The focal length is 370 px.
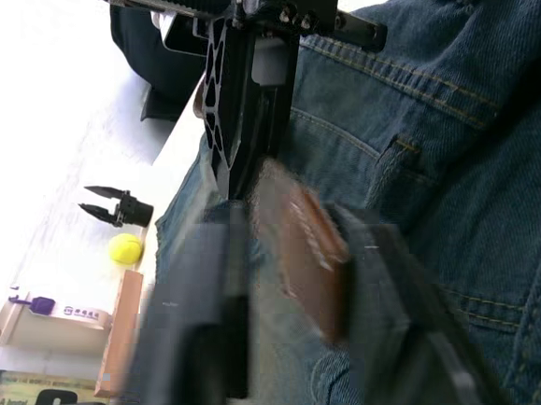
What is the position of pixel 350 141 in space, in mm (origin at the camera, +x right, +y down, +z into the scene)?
(41, -32, 190)

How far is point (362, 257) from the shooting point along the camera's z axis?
2.81 inches

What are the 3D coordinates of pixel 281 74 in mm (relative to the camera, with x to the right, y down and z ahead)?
(4, -54, 153)

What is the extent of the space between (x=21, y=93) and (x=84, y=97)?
14.1 centimetres

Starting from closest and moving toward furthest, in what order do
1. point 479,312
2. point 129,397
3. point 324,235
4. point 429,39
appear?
point 129,397, point 324,235, point 479,312, point 429,39

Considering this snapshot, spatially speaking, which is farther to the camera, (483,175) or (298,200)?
(483,175)

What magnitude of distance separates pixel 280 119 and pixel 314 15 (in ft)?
0.14

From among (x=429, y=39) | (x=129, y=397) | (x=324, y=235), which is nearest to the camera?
(x=129, y=397)

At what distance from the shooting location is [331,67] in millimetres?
211

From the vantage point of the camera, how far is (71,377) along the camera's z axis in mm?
533

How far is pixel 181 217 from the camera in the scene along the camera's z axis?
50.6 centimetres

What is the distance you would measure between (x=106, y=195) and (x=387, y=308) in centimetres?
77.2

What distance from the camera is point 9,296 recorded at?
53.2 centimetres

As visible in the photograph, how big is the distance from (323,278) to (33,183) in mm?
830

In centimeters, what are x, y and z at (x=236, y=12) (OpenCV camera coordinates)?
(-1.3, -7.4, 14.2)

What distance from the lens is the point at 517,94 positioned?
0.13m

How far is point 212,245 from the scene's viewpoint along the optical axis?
0.07 m

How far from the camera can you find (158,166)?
2.826ft

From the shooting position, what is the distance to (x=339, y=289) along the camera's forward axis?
0.238ft

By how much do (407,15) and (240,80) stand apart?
8.2 centimetres

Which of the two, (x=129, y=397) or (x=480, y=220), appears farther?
(x=480, y=220)

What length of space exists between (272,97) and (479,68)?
0.08 meters

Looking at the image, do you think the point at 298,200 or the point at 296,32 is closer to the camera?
the point at 298,200
